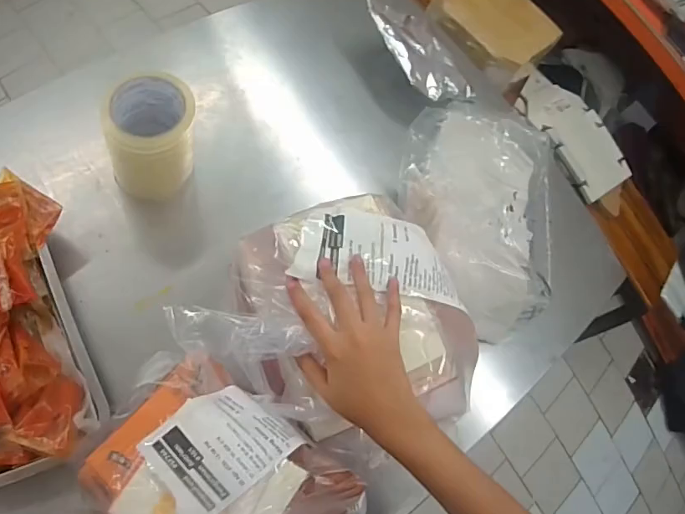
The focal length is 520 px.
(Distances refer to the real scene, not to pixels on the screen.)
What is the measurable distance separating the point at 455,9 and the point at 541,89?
0.418 meters

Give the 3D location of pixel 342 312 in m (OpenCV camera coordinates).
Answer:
(0.000, 0.047, 0.442)

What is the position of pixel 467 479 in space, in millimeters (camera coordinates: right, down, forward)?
(107, 173, 377)

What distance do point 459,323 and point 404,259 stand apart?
9.5cm

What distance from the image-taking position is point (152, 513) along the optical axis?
1.057 feet

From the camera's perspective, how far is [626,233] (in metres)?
1.363

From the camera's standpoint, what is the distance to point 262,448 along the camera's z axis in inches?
14.19

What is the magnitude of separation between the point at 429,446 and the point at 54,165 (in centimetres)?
53.4

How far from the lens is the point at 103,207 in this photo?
558 mm

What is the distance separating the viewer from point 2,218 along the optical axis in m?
0.450

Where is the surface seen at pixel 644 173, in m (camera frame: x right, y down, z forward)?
(1.190, -0.300, 1.722)

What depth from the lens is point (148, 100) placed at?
53.2 centimetres

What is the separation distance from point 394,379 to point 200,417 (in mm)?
157

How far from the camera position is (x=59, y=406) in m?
0.431

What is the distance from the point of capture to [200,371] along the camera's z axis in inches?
16.96

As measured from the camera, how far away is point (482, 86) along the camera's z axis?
815mm
